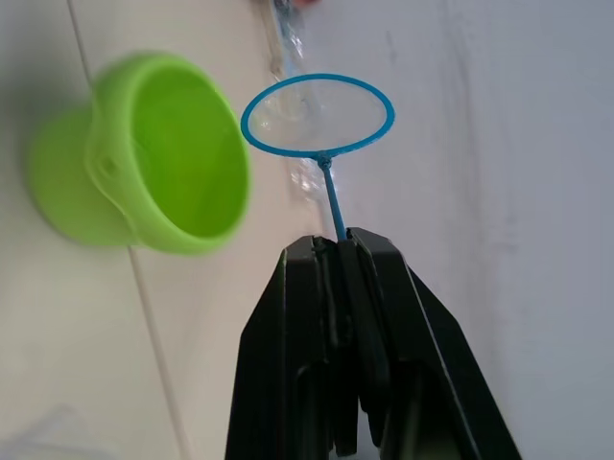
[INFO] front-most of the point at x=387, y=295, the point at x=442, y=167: The point at x=387, y=295
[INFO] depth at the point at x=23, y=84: 0.211 m
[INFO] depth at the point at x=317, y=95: 0.207 m
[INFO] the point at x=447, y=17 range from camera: 0.576 m
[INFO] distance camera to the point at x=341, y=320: 0.064 m
